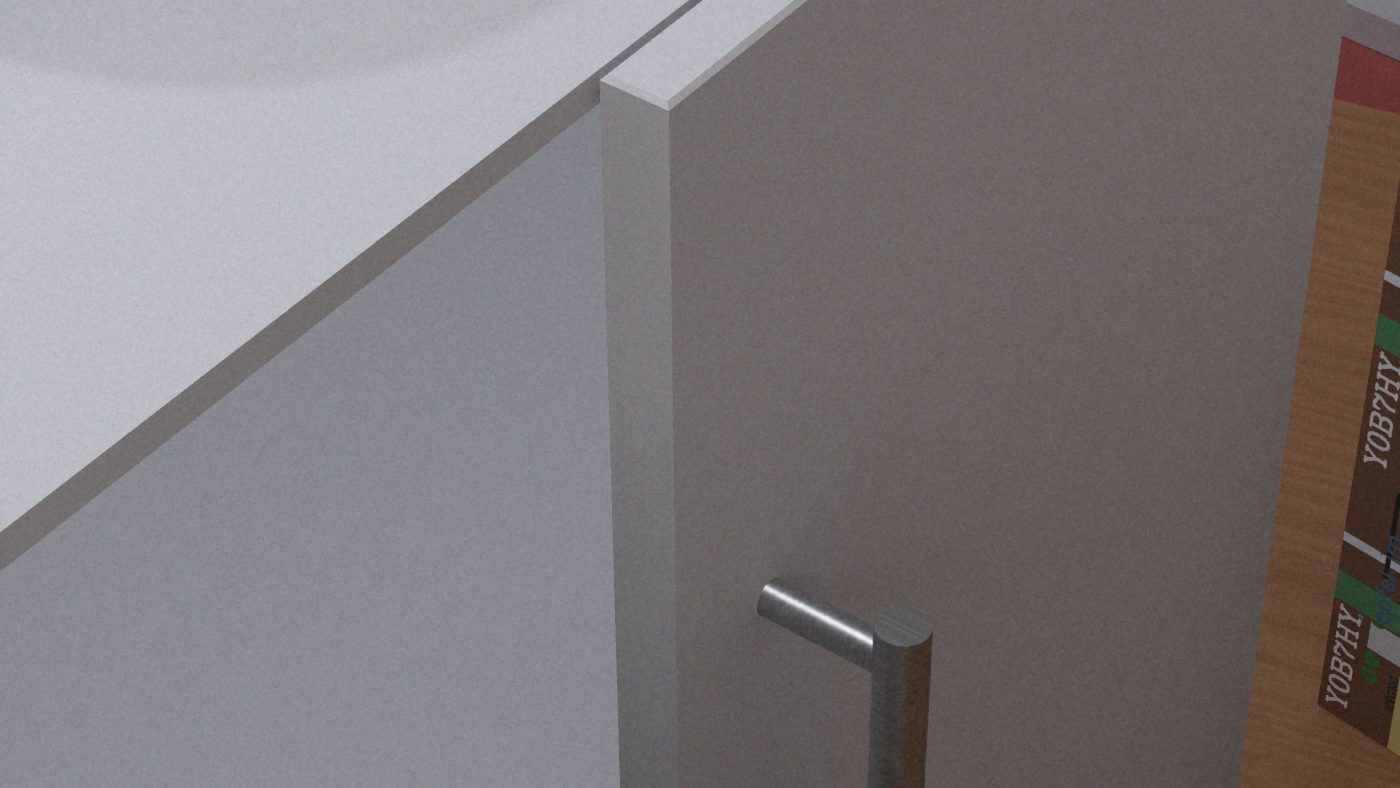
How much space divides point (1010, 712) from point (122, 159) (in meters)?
0.31

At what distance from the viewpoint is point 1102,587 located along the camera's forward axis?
814mm

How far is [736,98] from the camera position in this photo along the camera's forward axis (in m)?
0.58

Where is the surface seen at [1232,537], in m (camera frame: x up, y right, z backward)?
(-0.035, 0.131, -0.876)

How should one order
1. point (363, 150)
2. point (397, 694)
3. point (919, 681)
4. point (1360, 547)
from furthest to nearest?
point (1360, 547) > point (397, 694) > point (919, 681) > point (363, 150)

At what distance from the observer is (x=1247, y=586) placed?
901 millimetres

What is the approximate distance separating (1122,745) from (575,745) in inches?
7.93

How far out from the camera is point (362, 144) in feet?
1.83

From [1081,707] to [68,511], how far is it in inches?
15.03

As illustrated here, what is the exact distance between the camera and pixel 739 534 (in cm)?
64.8

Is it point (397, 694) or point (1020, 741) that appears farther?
point (1020, 741)

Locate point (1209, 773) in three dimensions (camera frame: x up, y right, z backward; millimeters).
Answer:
(-100, 134, -937)

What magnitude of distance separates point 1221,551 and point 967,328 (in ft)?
0.66

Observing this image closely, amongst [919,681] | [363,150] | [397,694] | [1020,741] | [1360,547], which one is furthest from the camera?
[1360,547]

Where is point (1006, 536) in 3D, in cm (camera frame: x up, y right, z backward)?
(-3.0, 6.5, -75.4)

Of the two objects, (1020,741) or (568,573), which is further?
(1020,741)

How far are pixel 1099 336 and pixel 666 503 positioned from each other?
0.528ft

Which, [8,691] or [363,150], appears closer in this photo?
[363,150]

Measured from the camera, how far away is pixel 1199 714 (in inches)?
35.83

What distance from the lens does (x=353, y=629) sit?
0.74 meters

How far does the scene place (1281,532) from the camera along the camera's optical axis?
104.3 centimetres

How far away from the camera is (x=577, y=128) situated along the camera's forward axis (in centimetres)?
87.1
